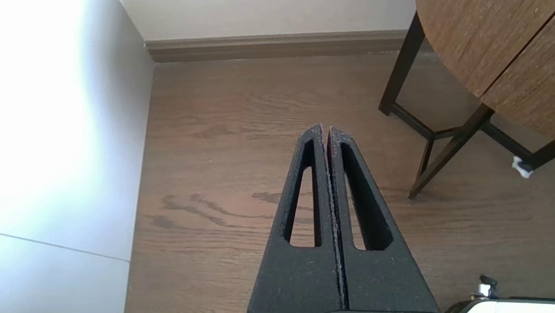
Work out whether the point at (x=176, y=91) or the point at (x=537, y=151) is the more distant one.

The point at (x=176, y=91)

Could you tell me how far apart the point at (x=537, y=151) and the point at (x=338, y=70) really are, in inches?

20.5 inches

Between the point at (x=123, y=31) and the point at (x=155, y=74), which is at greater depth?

The point at (x=155, y=74)

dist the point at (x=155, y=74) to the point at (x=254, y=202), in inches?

18.5 inches

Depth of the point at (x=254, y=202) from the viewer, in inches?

34.4 inches

